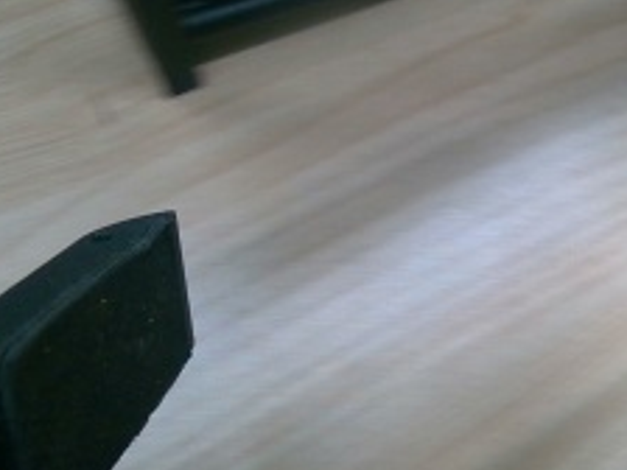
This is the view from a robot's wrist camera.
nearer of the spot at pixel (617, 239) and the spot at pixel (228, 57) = The spot at pixel (617, 239)
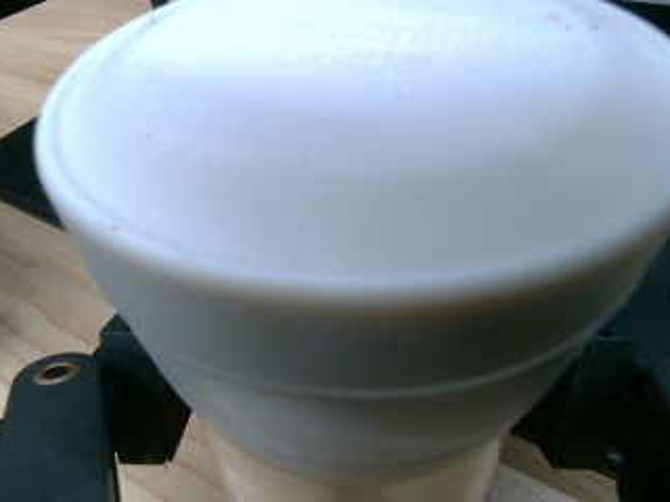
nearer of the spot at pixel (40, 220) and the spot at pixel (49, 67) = The spot at pixel (40, 220)
